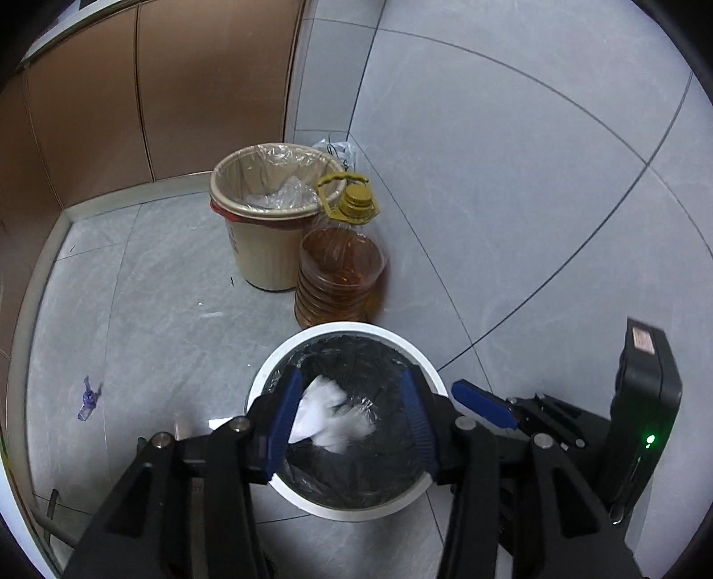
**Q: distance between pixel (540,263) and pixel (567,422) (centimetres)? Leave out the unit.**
15.4

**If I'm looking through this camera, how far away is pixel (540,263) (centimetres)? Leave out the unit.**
22.3

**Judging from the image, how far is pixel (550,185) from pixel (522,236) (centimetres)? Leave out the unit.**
6.4

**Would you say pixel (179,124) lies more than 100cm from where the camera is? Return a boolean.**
false

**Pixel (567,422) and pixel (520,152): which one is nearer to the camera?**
pixel (567,422)

